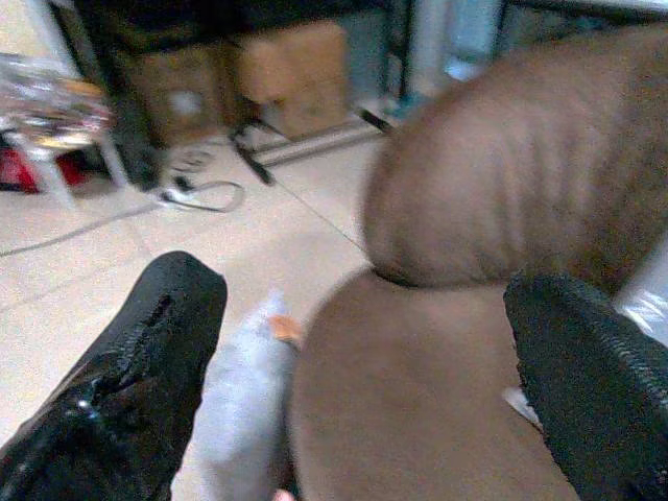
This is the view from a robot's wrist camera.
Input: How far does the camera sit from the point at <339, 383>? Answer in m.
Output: 0.550 metres
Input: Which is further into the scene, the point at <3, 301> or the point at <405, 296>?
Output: the point at <3, 301>
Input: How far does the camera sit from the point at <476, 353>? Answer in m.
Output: 0.565 metres
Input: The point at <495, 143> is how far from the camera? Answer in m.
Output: 0.590 metres
